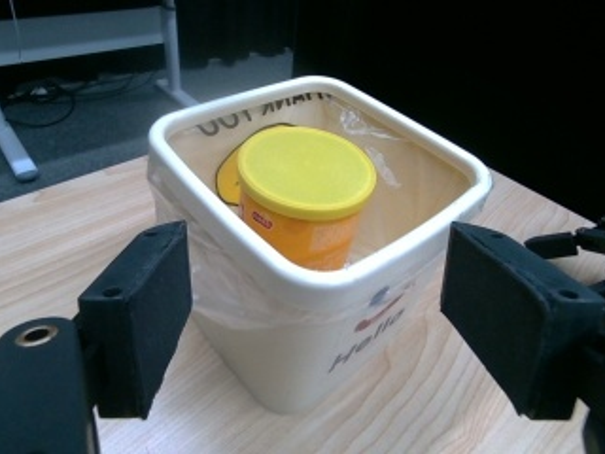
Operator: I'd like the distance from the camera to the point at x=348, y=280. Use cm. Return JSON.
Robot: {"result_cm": 17}
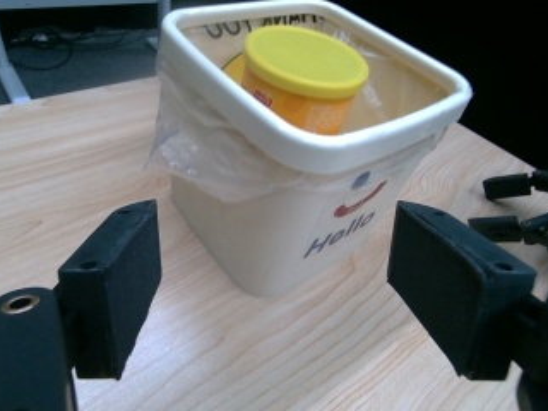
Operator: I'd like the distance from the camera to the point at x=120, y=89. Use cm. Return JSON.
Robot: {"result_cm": 42}
